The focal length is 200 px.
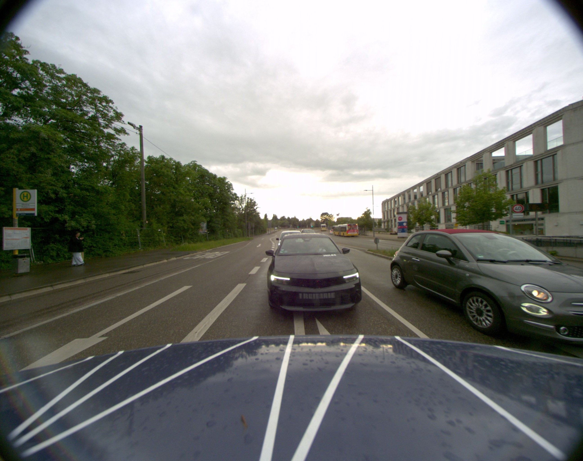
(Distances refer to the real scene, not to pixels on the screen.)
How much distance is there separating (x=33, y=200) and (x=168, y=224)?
54.9 ft

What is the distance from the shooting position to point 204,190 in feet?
109

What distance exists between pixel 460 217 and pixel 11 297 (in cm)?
2652

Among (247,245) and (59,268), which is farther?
(247,245)

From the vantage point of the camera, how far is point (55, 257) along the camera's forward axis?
37.1ft

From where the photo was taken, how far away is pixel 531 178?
28.0 metres

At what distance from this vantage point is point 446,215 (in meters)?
47.9

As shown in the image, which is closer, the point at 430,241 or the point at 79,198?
the point at 430,241

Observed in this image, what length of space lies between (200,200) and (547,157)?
47579 millimetres

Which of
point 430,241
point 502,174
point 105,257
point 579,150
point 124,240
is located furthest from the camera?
point 502,174

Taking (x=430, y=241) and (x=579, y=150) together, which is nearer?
(x=430, y=241)

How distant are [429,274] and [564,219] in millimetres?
35941

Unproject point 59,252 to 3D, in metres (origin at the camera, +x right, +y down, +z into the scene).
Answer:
(-13.35, 1.15, 11.73)

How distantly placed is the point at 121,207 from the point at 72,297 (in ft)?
41.6

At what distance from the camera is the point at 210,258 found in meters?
14.0

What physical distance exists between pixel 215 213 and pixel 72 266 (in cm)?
2543

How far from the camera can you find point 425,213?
81.3 ft

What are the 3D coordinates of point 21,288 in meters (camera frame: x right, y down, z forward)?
(-8.84, 1.80, 6.68)

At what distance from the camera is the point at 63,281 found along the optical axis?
745cm

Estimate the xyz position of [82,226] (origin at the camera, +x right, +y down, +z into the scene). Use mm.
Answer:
(-12215, -353, 11895)

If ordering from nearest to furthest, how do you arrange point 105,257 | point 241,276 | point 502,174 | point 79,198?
point 241,276, point 79,198, point 105,257, point 502,174

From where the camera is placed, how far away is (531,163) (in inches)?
1102

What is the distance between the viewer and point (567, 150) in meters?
23.8
